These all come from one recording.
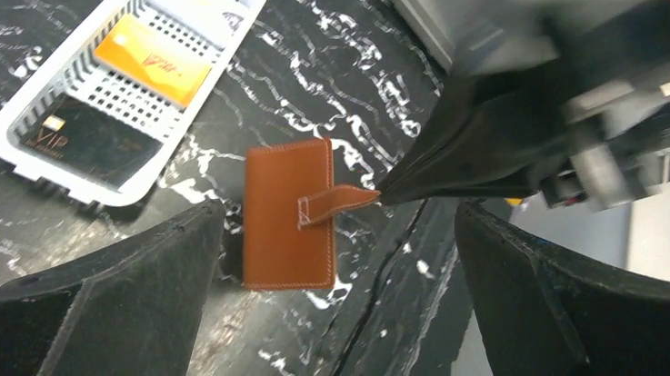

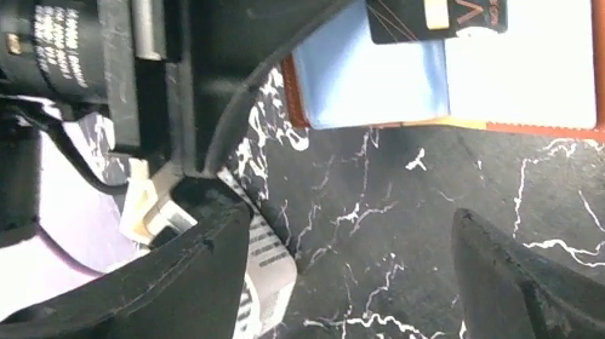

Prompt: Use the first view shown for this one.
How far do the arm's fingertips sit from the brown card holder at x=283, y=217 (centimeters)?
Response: 13.3 cm

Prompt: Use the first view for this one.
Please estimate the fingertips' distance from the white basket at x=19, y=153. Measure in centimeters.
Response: 24.3 cm

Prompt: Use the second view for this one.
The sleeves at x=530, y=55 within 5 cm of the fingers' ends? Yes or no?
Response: no

